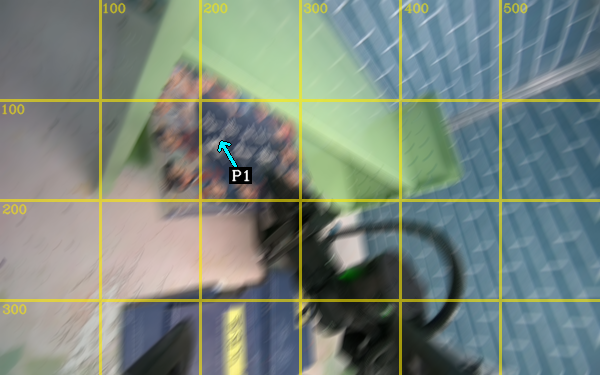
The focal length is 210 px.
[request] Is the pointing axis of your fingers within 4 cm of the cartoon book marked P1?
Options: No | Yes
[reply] No
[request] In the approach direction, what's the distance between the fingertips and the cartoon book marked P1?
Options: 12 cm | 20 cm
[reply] 20 cm
